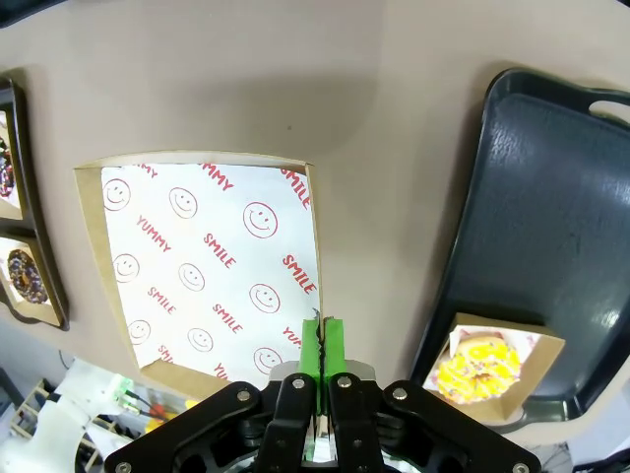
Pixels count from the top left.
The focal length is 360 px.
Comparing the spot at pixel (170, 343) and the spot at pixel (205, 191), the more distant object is the spot at pixel (170, 343).
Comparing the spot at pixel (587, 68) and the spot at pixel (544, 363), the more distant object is the spot at pixel (544, 363).
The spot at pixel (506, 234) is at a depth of 29.0 centimeters.
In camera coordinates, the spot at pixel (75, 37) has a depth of 26.0 centimeters.
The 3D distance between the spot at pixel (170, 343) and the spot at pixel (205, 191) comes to 9.5 centimeters.
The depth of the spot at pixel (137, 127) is 29.9 centimeters.
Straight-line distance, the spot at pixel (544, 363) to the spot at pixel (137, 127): 47.6 centimeters.
